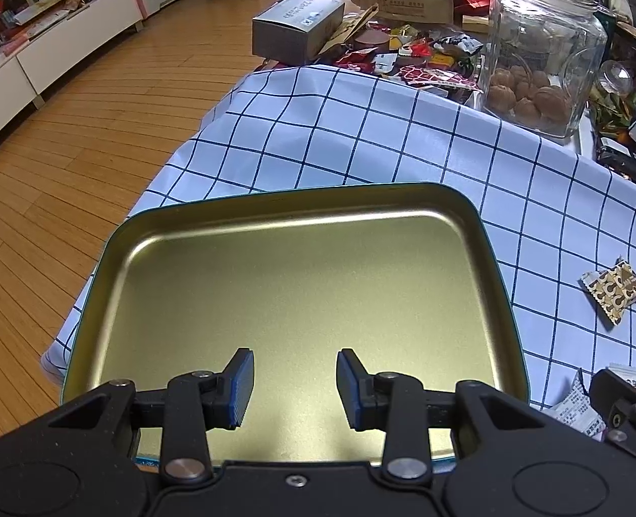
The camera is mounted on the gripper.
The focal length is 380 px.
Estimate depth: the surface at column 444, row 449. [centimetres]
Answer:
20.3 cm
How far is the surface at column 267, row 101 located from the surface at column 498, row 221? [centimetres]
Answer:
25.0 cm
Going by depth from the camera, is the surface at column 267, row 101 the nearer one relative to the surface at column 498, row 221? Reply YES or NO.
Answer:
NO
